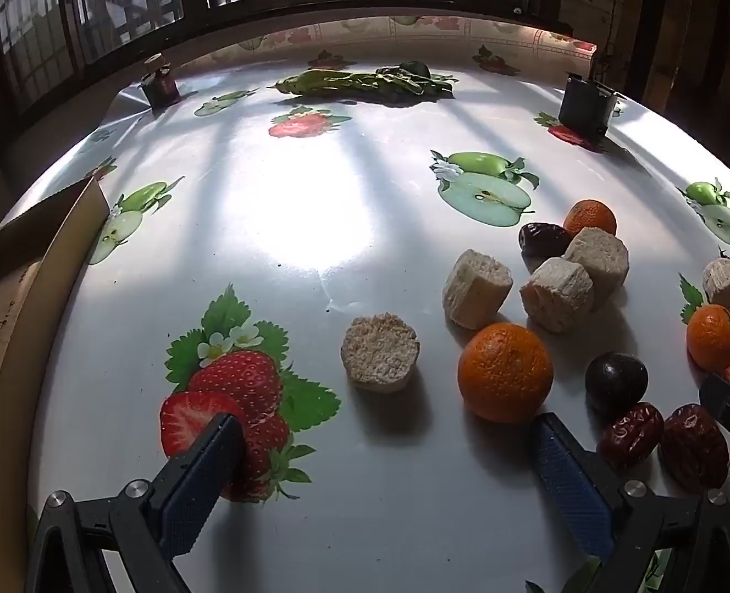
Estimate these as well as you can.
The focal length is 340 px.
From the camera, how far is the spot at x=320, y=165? 22.0 cm
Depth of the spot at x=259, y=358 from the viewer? 13.0 cm
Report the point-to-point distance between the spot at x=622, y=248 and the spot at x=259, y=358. 16.6 cm
